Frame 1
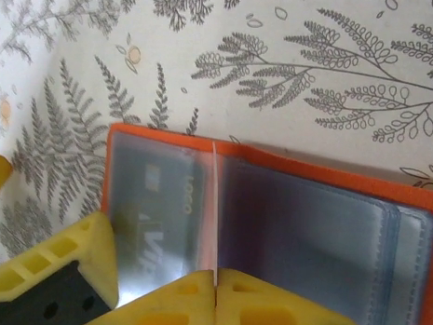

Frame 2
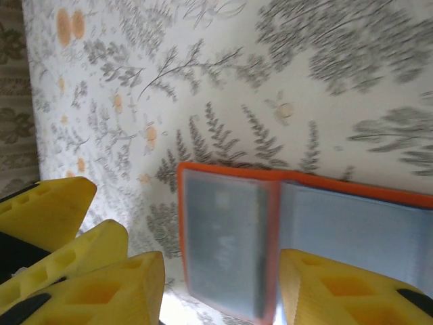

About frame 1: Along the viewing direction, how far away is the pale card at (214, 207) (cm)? 13.9 cm
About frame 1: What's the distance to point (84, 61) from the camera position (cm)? 18.5 cm
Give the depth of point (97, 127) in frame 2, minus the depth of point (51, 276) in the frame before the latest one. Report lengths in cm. 16.0 cm
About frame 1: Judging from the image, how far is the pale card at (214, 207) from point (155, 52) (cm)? 7.2 cm
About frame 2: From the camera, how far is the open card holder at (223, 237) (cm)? 16.8 cm
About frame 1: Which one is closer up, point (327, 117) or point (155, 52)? Point (327, 117)
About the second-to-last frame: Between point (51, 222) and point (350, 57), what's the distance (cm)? 18.7 cm
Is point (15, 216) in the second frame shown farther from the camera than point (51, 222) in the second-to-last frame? No
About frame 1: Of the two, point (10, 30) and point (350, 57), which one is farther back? Point (10, 30)
